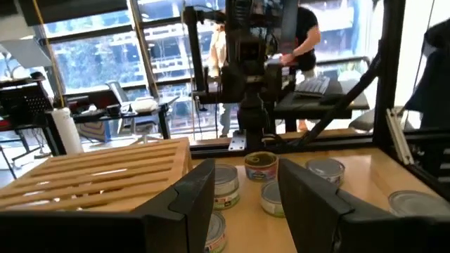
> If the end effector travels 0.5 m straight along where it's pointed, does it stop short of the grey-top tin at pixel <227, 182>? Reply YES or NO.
NO
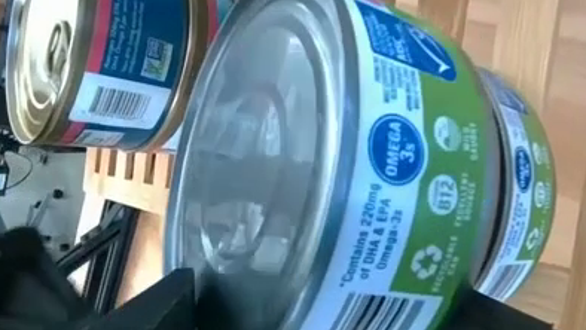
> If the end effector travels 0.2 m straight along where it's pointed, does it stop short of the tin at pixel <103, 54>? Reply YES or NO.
NO
